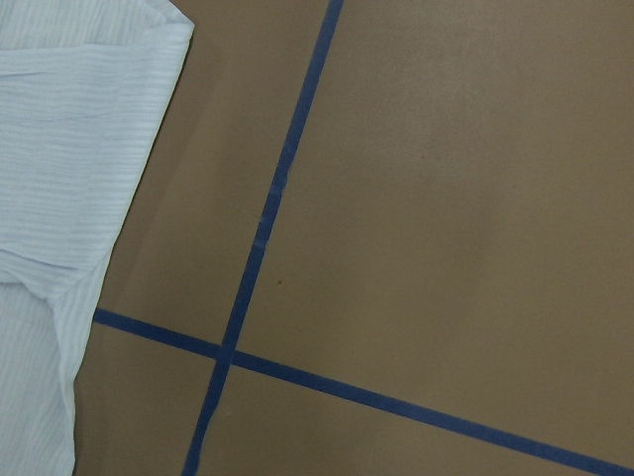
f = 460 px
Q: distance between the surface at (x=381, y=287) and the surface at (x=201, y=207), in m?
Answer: 0.134 meters.
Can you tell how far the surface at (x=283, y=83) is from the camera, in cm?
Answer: 32.0 centimeters.
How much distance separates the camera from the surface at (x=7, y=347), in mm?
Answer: 309 millimeters.
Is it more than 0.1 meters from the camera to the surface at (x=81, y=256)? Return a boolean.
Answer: True
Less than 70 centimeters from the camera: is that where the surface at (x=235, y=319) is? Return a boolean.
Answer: True
